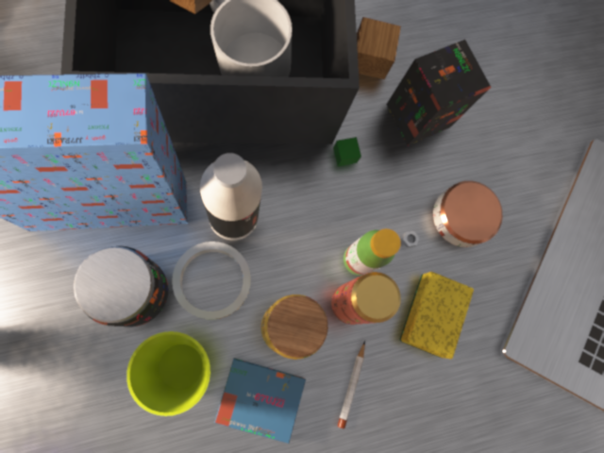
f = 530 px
I want the one farther from the camera, the jar at column 120, row 287 or the mug at column 252, row 38.
A. the jar
B. the mug
B.
If I drew a straight line from the pencil at column 351, row 388 to the mug at column 252, row 38, how long would it be?
A. 461 mm
B. 277 mm
A.
Where along the depth axis is the pencil at column 351, row 388, counting from the camera?
A. 1385 mm
B. 647 mm
B.
What is the distance between the camera and point column 159, row 366?
A. 151 mm
B. 308 mm
C. 1295 mm
D. 632 mm
D.
